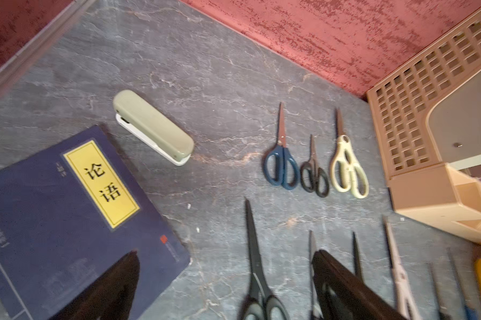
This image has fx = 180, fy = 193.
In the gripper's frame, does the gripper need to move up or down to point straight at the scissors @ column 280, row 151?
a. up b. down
b.
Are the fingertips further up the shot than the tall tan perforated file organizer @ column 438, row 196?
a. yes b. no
b.
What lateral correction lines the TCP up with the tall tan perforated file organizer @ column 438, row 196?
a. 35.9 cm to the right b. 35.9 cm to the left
a.
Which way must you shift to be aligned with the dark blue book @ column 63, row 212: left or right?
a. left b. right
a.
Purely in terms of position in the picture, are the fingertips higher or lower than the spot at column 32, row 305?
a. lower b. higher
b.
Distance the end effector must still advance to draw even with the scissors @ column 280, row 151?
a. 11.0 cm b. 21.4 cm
b.
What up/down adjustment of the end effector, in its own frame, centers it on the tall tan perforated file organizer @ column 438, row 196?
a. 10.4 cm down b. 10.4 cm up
a.
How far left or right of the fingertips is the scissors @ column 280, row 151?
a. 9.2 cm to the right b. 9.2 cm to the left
a.
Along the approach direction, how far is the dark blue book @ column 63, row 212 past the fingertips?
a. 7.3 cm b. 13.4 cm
a.
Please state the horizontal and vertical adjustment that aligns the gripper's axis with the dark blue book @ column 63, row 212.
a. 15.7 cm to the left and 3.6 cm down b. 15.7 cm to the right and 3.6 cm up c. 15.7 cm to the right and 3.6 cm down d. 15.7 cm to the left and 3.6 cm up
a.
